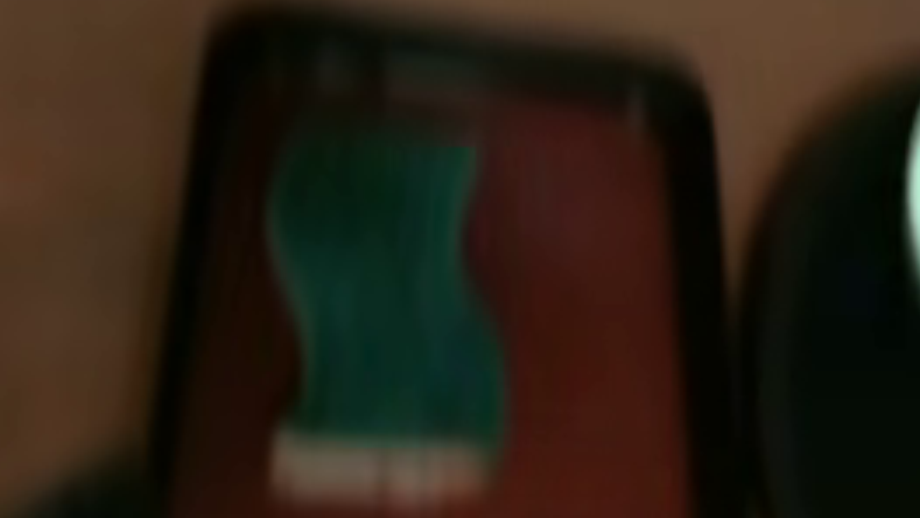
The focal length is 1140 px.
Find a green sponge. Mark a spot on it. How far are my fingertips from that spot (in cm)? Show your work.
Where the fingertips would meet: pixel (585, 508), depth ≈ 9.5 cm
Green sponge: pixel (390, 439), depth ≈ 37.3 cm
Forward = object depth - fingertip depth = 37.3 - 9.5 = 27.8 cm
Right of the fingertips ≈ -6.7 cm
Down from the fingertips ≈ 7.6 cm
Total distance = √(forward² + right² + down²) = √(27.8² + (-6.7)² + 7.6²) = 29.6 cm
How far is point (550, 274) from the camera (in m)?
0.420
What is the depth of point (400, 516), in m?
0.362
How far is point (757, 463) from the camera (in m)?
0.401
